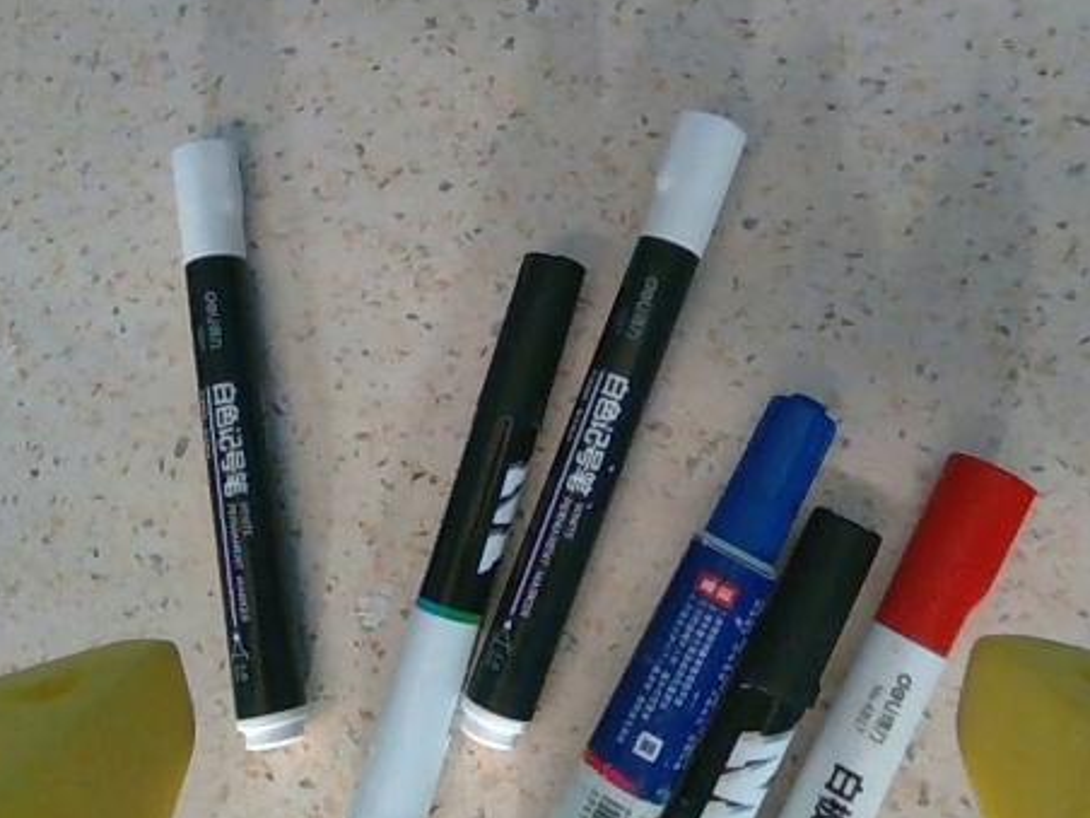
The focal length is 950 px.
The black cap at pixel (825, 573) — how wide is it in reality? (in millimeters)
Approximately 15 mm.
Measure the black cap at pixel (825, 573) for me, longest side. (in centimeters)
Approximately 3.7 cm.
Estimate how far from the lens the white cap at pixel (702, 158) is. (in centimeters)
Approximately 20.9 cm.
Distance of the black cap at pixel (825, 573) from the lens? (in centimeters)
Approximately 18.9 cm.
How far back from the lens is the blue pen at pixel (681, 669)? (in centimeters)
Approximately 18.5 cm.
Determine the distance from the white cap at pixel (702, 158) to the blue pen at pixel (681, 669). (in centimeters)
Approximately 10.8 cm.
